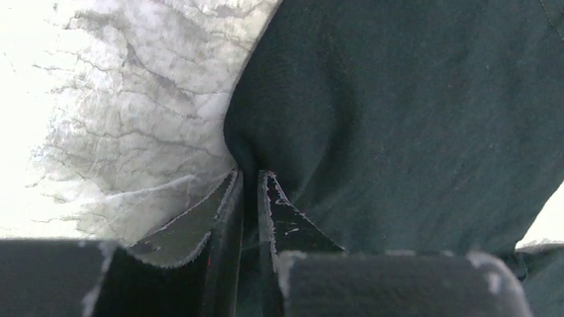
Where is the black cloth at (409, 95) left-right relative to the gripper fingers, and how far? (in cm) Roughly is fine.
right by 7

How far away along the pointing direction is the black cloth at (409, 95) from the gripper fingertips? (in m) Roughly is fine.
0.04

